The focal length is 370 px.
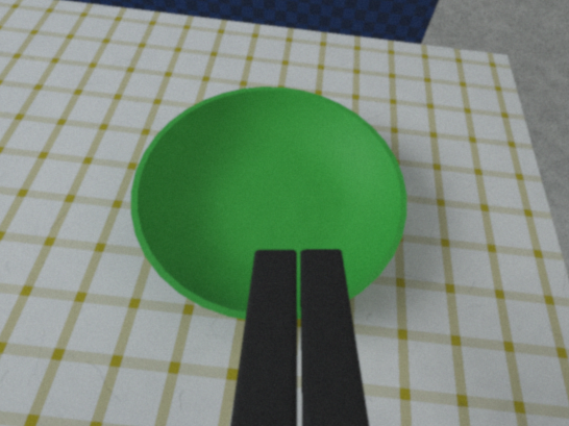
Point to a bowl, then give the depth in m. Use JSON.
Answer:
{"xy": [265, 193], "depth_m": 0.202}

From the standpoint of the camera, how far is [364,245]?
179 mm

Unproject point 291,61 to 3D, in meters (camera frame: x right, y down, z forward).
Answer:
(0.005, -0.106, 0.259)

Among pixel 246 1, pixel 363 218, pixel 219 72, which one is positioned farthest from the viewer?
pixel 246 1

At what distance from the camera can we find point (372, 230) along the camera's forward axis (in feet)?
0.597

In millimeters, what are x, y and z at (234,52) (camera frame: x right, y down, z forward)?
(-35, -113, 261)

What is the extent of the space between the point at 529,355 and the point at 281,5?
510 millimetres

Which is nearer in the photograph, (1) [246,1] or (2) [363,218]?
(2) [363,218]

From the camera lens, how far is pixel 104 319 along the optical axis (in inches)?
6.74

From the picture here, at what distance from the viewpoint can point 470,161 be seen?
222mm

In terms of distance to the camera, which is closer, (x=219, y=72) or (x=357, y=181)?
(x=357, y=181)

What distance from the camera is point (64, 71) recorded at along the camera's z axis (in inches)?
9.67

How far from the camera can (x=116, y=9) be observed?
27.8cm

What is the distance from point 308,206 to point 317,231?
15mm

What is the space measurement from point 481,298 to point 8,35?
34.1 centimetres

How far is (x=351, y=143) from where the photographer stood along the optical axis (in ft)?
0.675

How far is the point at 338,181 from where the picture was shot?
20.5 centimetres

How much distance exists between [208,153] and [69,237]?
0.082 metres
